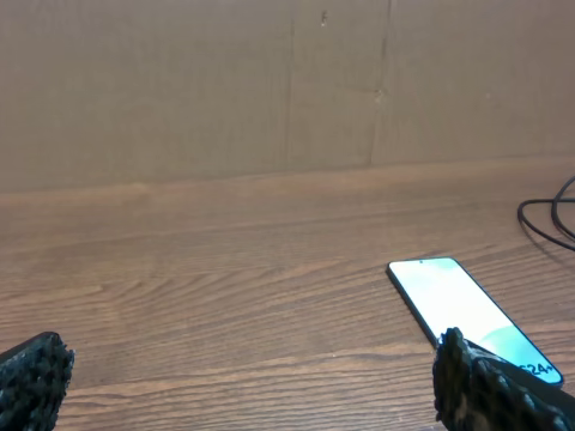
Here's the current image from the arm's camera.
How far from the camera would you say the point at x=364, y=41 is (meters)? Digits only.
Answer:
0.585
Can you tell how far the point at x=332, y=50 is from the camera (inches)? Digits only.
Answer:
22.8
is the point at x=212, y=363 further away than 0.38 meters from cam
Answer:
No
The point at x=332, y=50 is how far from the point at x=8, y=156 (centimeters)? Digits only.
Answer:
49.7
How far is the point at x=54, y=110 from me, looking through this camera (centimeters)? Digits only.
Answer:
52.0
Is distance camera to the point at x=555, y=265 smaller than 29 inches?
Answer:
Yes
